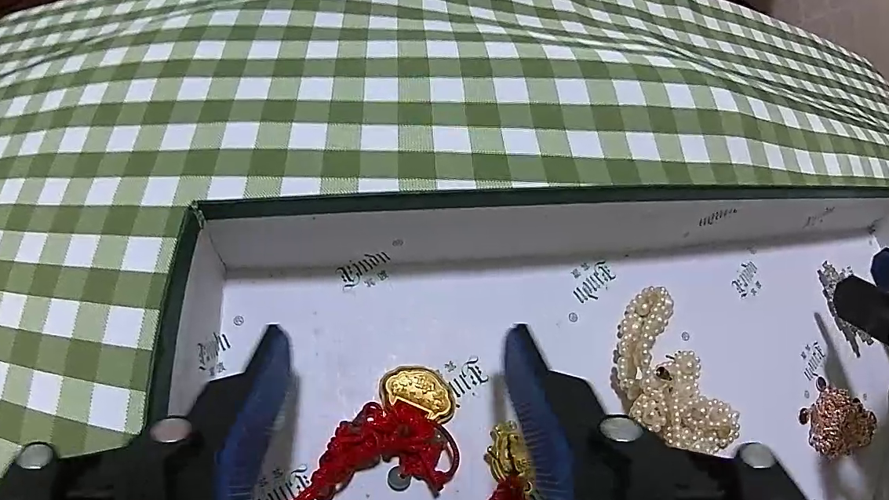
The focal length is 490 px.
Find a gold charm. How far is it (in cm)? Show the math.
Pixel: (413, 384)
Edge pixels: (382, 379), (454, 402)
Size in pixels = √((454 - 382)² + (402 - 379)²) = 76 px
Actual size ≈ 2.1 cm
Depth = focal length · actual size / size in pixels = 490 · 2.1 / 76 = 13.5 cm
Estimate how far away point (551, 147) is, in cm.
19.4
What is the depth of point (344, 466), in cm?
11.6
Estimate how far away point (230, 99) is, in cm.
20.4
